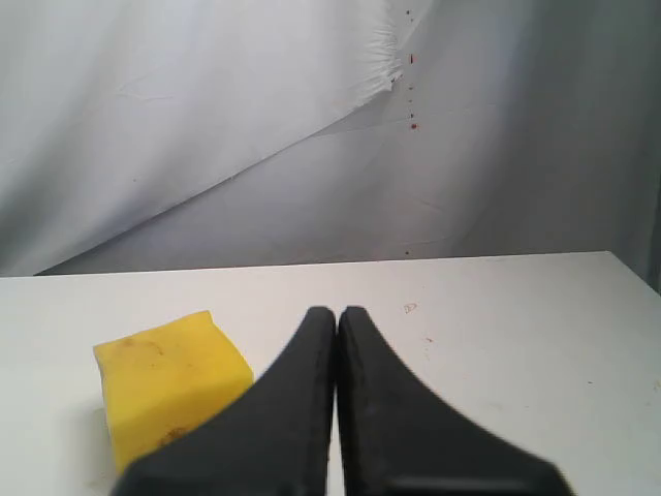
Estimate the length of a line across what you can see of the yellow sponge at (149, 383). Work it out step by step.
Real size ≈ 10.7 cm
Endpoints: (107, 410), (226, 337)
Size in pixels = √((226 - 107)² + (410 - 337)²) = 140 px
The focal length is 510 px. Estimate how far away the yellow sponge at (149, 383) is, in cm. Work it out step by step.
Distance = focal length · real size / size in pixels = 510 · 10.7 / 140 = 39.0 cm
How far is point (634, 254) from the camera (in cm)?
93.2
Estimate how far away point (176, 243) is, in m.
0.956
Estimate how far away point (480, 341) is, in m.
0.516
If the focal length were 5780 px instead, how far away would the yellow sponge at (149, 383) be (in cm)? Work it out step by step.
Distance = focal length · real size / size in pixels = 5780 · 10.7 / 140 = 441.8 cm
